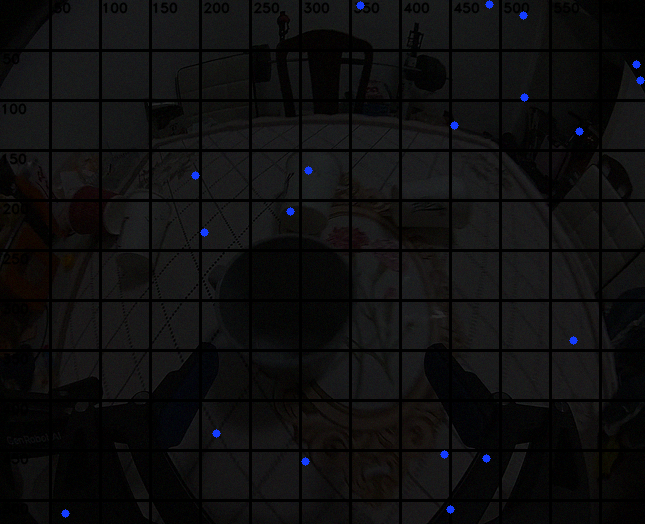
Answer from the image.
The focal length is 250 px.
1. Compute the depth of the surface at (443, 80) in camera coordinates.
Close to 126.1 cm.
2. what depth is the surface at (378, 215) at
It's roughly 30.6 cm from the lens.
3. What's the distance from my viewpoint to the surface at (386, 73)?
Looks like 155.5 cm.
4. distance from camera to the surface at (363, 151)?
Its depth is about 39.0 cm.
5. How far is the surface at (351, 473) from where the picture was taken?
The camera is 15.6 cm from the surface at (351, 473).
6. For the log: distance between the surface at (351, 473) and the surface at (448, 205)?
About 28.6 cm, straight-line.
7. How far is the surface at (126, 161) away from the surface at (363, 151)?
Approximately 51.9 cm.
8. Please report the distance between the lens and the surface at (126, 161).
Close to 39.4 cm.
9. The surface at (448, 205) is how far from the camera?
It's roughly 25.0 cm from the lens.
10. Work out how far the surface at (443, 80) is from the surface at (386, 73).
Best guess: 53.6 cm.
